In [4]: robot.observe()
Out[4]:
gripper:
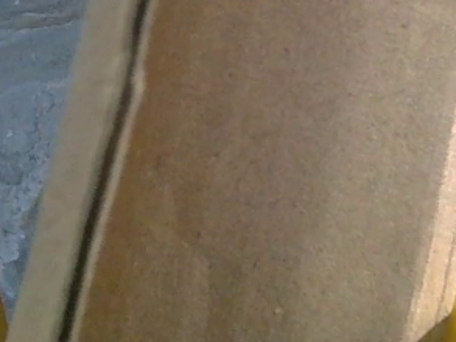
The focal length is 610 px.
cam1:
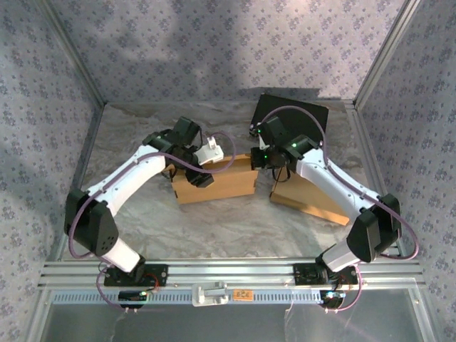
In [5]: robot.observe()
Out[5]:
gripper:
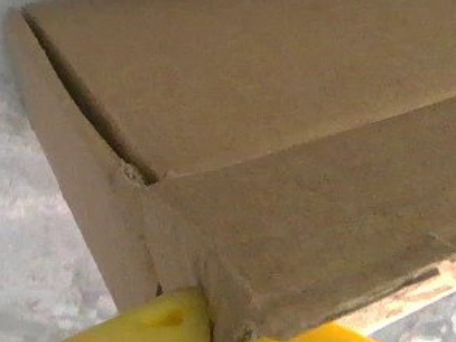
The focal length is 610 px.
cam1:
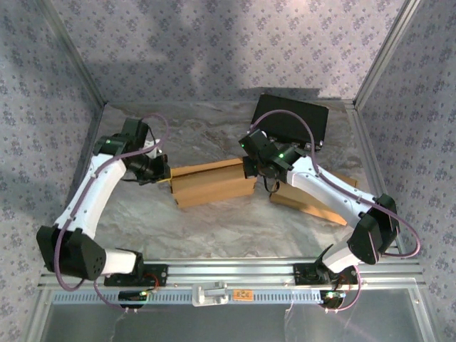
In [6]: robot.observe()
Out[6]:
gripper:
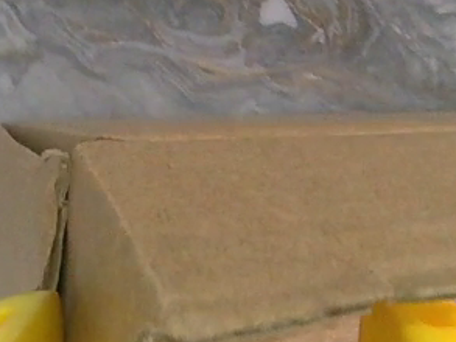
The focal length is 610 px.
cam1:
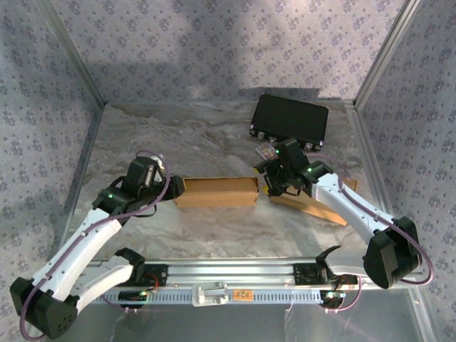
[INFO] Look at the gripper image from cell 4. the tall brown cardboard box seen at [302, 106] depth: 7.5 centimetres
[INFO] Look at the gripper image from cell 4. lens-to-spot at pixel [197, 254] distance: 7.4 centimetres
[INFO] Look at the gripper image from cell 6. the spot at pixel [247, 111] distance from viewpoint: 29.7 centimetres
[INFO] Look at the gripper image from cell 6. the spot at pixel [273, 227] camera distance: 9.7 centimetres
